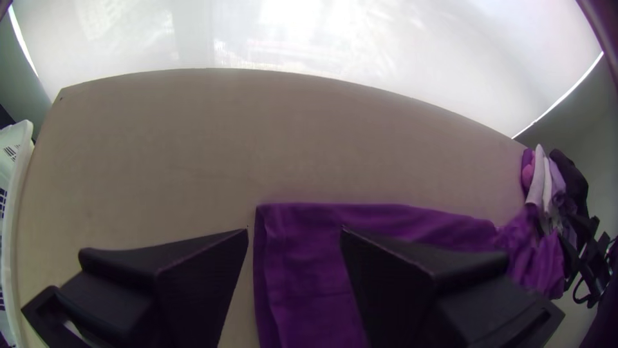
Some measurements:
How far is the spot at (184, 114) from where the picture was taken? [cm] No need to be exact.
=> 21 cm
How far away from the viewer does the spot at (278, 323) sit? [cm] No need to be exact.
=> 16 cm
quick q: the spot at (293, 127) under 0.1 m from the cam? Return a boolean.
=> false
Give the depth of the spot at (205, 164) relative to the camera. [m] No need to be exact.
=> 0.20 m
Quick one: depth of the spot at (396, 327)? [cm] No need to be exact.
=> 5 cm
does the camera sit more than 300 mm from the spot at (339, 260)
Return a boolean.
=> false
